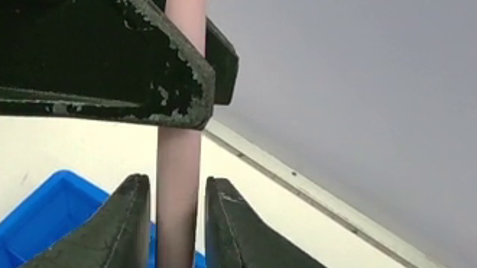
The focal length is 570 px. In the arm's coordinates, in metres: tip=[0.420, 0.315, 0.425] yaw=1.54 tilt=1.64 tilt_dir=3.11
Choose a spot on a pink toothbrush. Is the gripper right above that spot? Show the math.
Pink toothbrush: at (178, 145)
Spot straight below the gripper: (175, 190)
Offset right in the image ≈ 0.000 m
Offset up in the image ≈ -0.009 m, ignoring height (the point only appears above the landing spot because of the viewpoint)
Image right, in the arm's axes = (cos(yaw), sin(yaw)) = (cos(1.54), sin(1.54)) = (0.031, 1.000)
Image up, in the arm's axes = (-sin(yaw), cos(yaw)) = (-1.000, 0.031)
Move = offset right × image right + offset up × image up = 0.000 × (0.031, 1.000) + (-0.009) × (-1.000, 0.031) = (0.009, 0.000) m
New position = tip + move = (0.420, 0.315) + (0.009, 0.000) = (0.429, 0.315) m
Length of the move = √(0.009² + 0.000²) = 0.009 m
Lined up (within 0.02 m)? 0.009 < 0.02, so yes
